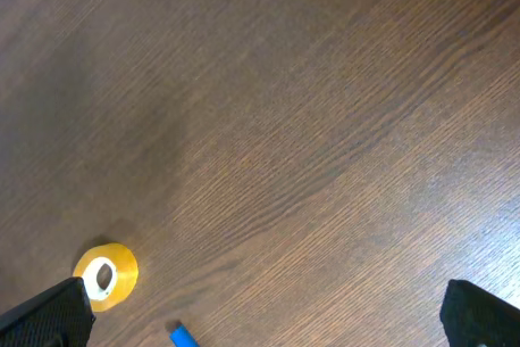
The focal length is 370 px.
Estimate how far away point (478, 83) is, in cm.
29.0
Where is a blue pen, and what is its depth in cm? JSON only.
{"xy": [187, 340], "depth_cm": 31.1}
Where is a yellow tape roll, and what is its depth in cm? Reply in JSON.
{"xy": [111, 254], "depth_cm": 32.1}
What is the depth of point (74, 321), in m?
0.086
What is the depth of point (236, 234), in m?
0.318
